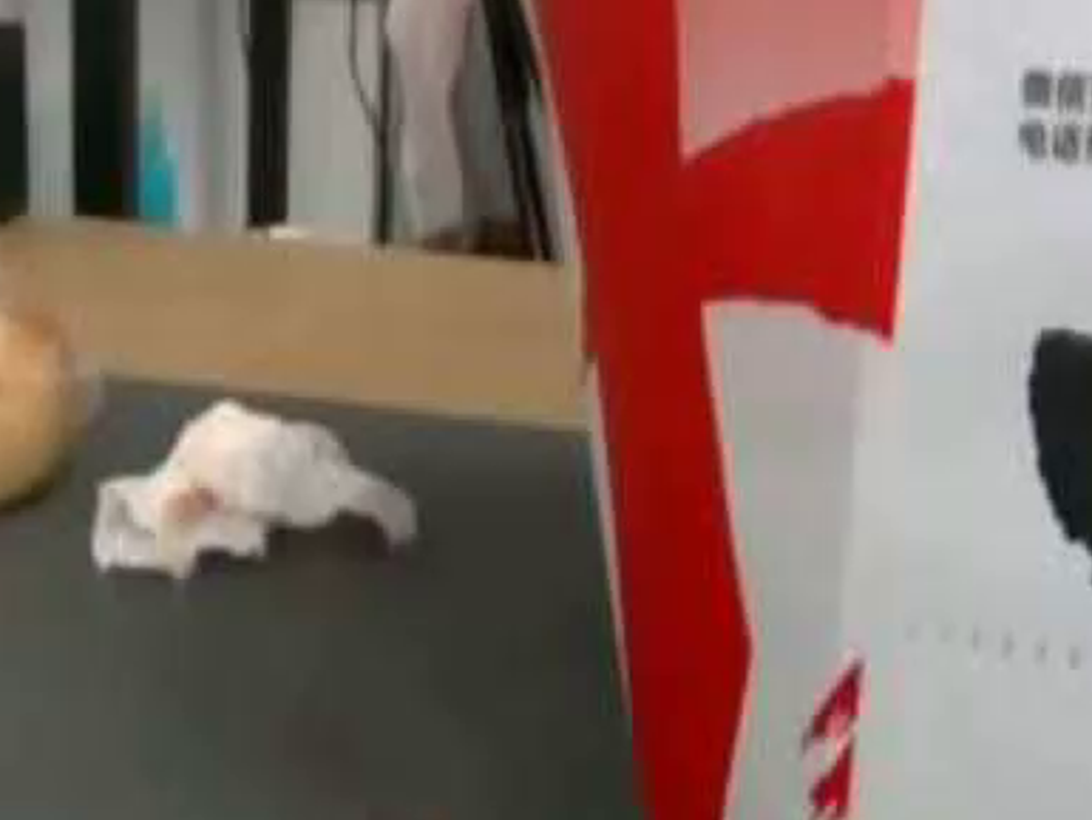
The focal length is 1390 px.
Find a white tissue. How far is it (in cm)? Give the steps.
Position in the image: (242, 469)
Endpoints: (97, 505), (355, 466)
Size in pixels = √((355 - 97)² + (505 - 466)²) = 261 px
Physical size ≈ 9.6 cm
Distance = focal length · physical size / size in pixels = 1390 · 9.6 / 261 = 51.1 cm
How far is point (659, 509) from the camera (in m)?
0.266
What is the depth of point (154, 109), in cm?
127.2
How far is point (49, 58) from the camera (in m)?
1.234
